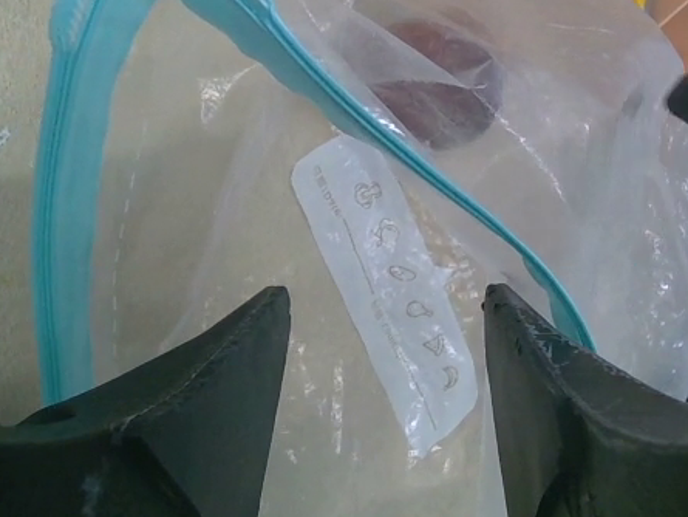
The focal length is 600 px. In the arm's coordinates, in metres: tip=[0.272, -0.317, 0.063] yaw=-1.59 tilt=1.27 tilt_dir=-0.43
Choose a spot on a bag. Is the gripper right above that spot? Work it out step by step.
Bag: at (413, 107)
Going straight down, the gripper lands at: (260, 306)
Offset right in the picture ~ 0.058 m
Offset up in the picture ~ 0.078 m
Picture right, in the arm's axes = (cos(yaw), sin(yaw)) = (cos(-1.59), sin(-1.59)) = (-0.019, -1.000)
Picture up, in the arm's axes = (-sin(yaw), cos(yaw)) = (1.000, -0.019)
Move = offset right * picture right + offset up * picture up = 0.058 * (-0.019, -1.000) + 0.078 * (1.000, -0.019) = (0.077, -0.059) m
Target = tip + move = (0.272, -0.317) + (0.077, -0.059) = (0.349, -0.376) m
Length of the move = sqrt(0.077**2 + (-0.059)**2) = 0.097 m
Lined up (within 0.02 m)? 0.097 >= 0.02, so no
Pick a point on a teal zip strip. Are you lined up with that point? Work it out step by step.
Teal zip strip: at (104, 5)
Going straight down, the gripper lands at: (260, 306)
Offset right in the picture ~ -0.056 m
Offset up in the picture ~ 0.071 m
Picture right, in the arm's axes = (cos(yaw), sin(yaw)) = (cos(-1.59), sin(-1.59)) = (-0.019, -1.000)
Picture up, in the arm's axes = (-sin(yaw), cos(yaw)) = (1.000, -0.019)
Move = offset right * picture right + offset up * picture up = -0.056 * (-0.019, -1.000) + 0.071 * (1.000, -0.019) = (0.072, 0.055) m
Target = tip + move = (0.272, -0.317) + (0.072, 0.055) = (0.344, -0.262) m
Length of the move = sqrt(0.072**2 + 0.055**2) = 0.091 m
Lined up (within 0.02 m)? 0.091 >= 0.02, so no
